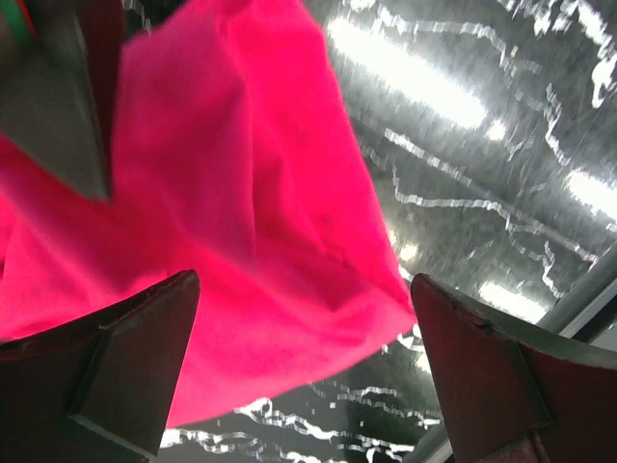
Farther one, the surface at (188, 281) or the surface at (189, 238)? surface at (189, 238)
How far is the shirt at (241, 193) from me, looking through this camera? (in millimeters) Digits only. 157
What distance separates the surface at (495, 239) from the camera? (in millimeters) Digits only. 217
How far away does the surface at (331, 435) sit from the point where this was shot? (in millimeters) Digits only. 285
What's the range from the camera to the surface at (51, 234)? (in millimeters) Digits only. 159
